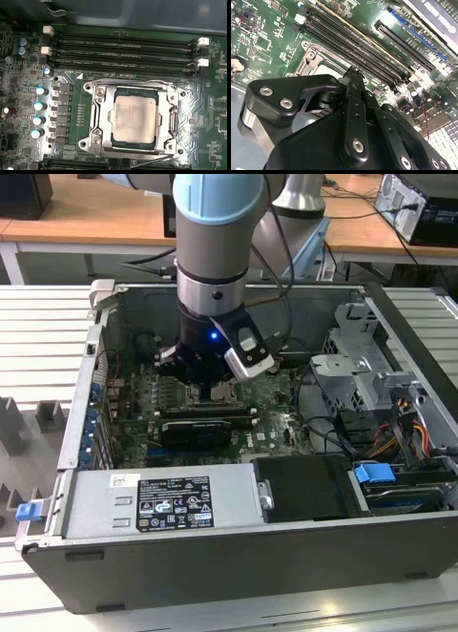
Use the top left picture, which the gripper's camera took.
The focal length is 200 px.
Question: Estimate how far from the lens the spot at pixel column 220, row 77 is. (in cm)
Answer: 20.6 centimeters

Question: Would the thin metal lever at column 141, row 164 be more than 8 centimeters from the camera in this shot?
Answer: yes

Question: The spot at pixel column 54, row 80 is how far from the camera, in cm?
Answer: 19.9 centimeters

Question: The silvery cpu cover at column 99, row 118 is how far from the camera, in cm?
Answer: 19.2 centimeters

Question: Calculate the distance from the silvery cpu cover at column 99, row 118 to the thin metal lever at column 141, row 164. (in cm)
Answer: 6.0 centimeters

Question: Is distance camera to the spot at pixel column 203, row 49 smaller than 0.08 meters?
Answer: no

